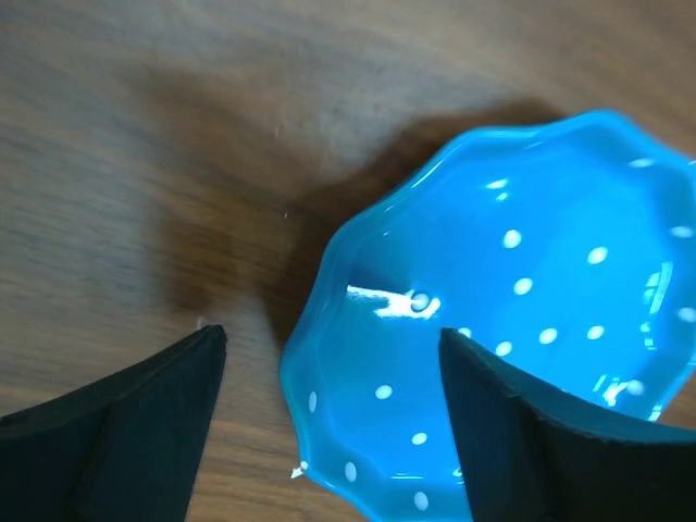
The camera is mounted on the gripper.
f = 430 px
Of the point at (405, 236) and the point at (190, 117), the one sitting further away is the point at (405, 236).
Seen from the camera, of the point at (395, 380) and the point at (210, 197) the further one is the point at (395, 380).
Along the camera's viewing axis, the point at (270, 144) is 14.3 cm out.
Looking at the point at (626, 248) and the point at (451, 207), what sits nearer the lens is the point at (451, 207).
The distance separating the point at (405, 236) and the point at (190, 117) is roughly 8.3 cm.
